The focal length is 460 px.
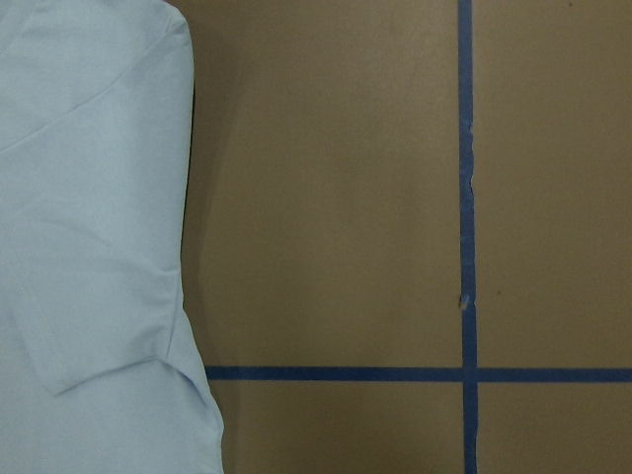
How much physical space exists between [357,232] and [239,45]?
16.4 cm

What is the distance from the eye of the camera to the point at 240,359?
32.4 centimetres

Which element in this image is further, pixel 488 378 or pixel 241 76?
pixel 241 76

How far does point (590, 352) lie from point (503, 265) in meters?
0.083

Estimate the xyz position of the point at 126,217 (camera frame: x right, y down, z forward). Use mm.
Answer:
(-139, -13, 332)

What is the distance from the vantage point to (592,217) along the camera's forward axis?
31.7 cm

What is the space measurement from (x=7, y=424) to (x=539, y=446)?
0.376 metres

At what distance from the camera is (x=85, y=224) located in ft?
1.096

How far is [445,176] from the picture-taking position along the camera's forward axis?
324 mm

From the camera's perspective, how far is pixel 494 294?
0.318m

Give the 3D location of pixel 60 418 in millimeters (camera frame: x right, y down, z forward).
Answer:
(-184, 131, 326)

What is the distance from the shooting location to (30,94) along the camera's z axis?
34.4 cm

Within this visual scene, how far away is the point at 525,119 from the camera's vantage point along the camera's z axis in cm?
32.4

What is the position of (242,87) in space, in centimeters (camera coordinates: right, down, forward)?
(-5.5, -10.9, 33.6)

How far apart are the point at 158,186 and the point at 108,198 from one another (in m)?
0.039

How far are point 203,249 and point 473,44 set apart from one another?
0.801 feet

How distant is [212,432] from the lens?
12.61 inches

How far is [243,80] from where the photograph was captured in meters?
0.336

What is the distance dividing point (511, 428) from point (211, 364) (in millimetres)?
212
